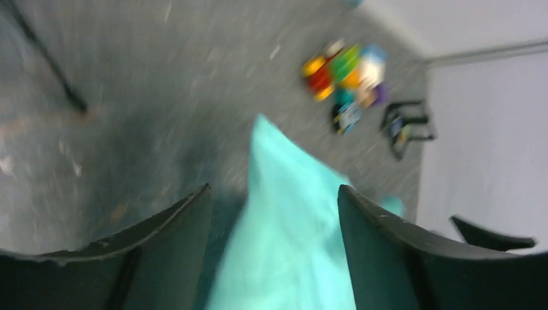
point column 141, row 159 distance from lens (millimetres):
295
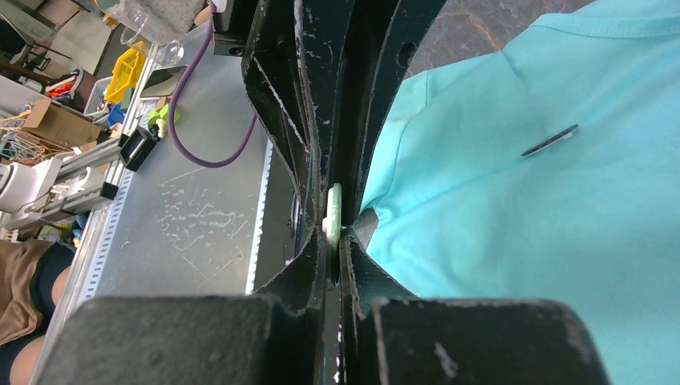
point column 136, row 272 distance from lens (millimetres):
520
